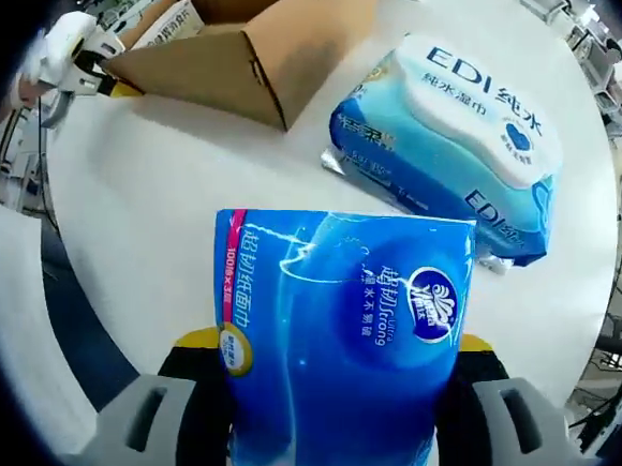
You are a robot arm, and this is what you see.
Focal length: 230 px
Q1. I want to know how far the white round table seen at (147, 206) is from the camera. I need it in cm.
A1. The camera is 16.0 cm from the white round table seen at (147, 206).

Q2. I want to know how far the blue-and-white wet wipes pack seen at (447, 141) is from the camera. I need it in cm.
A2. The camera is 7.7 cm from the blue-and-white wet wipes pack seen at (447, 141).

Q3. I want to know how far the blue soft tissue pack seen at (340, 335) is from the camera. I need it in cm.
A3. The camera is 6.0 cm from the blue soft tissue pack seen at (340, 335).

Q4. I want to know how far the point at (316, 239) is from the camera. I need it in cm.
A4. The camera is 6.6 cm from the point at (316, 239).

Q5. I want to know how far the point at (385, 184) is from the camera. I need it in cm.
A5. The camera is 13.0 cm from the point at (385, 184).

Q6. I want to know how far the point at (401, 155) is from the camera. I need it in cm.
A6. The camera is 9.7 cm from the point at (401, 155).

